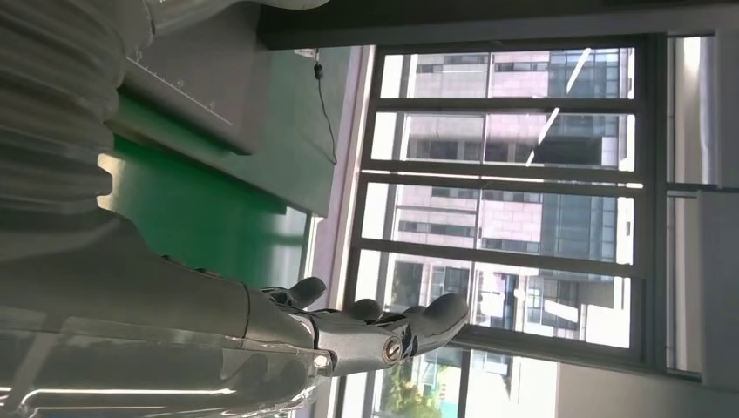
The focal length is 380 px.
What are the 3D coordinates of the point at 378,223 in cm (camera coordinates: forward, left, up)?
(291.1, -8.0, -7.4)

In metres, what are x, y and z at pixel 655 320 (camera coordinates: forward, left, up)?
(2.206, -1.709, -0.638)

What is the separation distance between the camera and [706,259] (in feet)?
6.94

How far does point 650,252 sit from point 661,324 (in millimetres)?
426

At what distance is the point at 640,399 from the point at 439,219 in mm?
1558

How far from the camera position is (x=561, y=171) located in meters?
2.59

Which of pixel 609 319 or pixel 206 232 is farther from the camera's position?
pixel 609 319

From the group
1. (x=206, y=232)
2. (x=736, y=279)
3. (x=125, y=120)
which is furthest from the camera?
(x=736, y=279)

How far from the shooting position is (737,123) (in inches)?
86.12

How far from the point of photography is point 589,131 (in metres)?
2.60

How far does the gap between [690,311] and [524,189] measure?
3.850 feet

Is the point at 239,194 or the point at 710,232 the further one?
the point at 710,232

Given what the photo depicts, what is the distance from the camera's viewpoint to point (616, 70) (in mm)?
2643

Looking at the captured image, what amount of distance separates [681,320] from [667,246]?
0.44m

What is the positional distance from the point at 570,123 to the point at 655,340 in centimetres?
149.5

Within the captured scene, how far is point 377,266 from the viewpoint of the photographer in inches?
112.03

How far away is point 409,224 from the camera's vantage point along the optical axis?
2.84 metres

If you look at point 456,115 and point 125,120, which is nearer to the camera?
point 125,120

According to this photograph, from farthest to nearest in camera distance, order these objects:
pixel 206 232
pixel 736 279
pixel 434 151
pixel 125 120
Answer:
pixel 434 151, pixel 736 279, pixel 206 232, pixel 125 120

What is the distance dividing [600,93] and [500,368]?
202.9 cm

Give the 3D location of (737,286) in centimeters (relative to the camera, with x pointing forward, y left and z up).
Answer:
(204.1, -202.5, -40.2)

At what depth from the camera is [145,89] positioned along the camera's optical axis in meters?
0.32

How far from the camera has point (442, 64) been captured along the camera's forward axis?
121.70 inches
